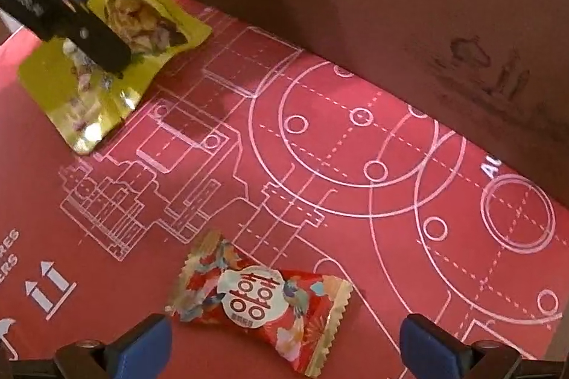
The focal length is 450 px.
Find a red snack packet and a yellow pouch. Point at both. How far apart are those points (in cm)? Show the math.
Red snack packet: pixel (297, 311), depth ≈ 17.6 cm
Yellow pouch: pixel (85, 101), depth ≈ 22.9 cm
Difference in the image plane ≈ 15.2 cm
Depth difference = 22.9 - 17.6 = 5.3 cm
Distance = √(difference in the image plane² + depth difference²) = √(15.2² + 5.3²) = 16.1 cm
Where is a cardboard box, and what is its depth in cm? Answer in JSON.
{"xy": [541, 0], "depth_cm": 13.0}
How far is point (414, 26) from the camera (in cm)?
18.4
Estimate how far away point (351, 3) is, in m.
0.198
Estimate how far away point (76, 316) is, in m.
0.193
